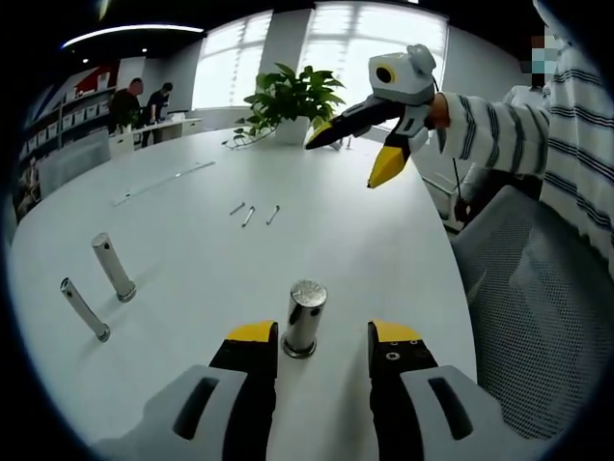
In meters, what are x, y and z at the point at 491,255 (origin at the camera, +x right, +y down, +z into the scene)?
(0.259, 0.034, 0.198)

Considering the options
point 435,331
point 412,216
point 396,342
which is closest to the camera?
point 396,342

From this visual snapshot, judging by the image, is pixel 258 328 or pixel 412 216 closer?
pixel 258 328

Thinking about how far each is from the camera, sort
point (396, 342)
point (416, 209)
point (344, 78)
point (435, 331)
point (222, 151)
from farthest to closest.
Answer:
point (344, 78)
point (222, 151)
point (416, 209)
point (435, 331)
point (396, 342)

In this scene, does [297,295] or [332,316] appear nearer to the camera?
[297,295]

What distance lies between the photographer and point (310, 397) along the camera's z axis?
10.1 centimetres

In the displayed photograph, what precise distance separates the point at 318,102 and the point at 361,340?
82.0 cm

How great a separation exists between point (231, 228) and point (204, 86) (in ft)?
13.449

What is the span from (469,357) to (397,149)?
219mm

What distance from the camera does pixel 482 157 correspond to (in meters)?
0.191

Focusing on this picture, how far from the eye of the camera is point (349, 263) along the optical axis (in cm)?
22.5

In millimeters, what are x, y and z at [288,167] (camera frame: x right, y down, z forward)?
(-49, -160, 505)

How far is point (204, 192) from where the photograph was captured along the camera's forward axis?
32.9 cm

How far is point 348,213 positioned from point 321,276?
16.0 cm

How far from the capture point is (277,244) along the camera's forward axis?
237 millimetres

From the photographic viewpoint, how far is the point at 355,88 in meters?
1.949

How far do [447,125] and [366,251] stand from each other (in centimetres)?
21.0

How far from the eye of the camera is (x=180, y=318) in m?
0.134

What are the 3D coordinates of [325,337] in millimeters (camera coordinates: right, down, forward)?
(14, 84, 144)

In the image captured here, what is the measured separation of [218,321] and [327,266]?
12.5 cm

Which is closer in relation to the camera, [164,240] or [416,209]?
[164,240]

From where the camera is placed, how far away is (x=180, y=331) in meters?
0.124

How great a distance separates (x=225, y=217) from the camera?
26.9 centimetres
